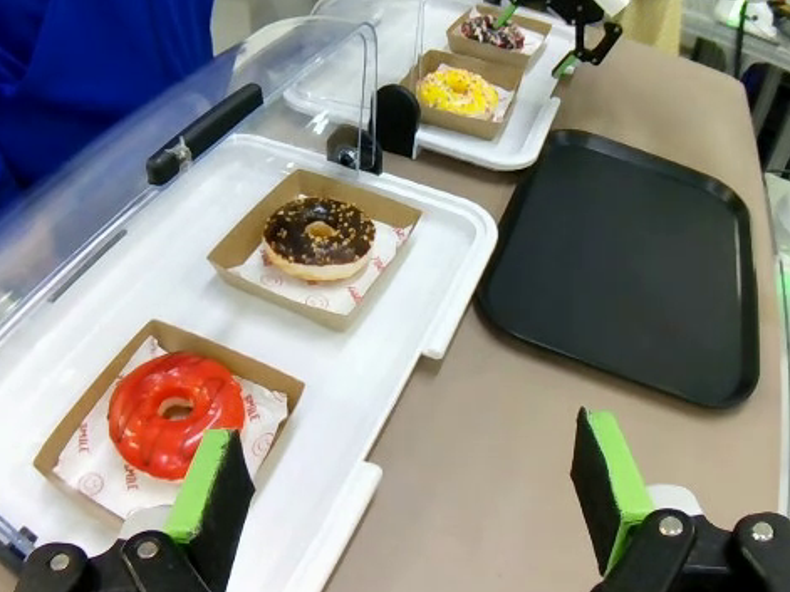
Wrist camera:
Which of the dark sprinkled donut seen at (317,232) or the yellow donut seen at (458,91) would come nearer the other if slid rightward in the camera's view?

The dark sprinkled donut

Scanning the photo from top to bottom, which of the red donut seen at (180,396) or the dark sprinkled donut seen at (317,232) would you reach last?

The red donut

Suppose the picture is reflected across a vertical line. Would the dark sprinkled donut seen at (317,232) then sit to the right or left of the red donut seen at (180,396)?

Left

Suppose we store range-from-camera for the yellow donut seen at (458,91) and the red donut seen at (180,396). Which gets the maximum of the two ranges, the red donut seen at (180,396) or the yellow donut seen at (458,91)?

The yellow donut

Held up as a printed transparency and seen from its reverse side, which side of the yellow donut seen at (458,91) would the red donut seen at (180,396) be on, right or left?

Right

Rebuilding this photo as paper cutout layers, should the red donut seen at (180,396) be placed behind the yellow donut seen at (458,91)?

No

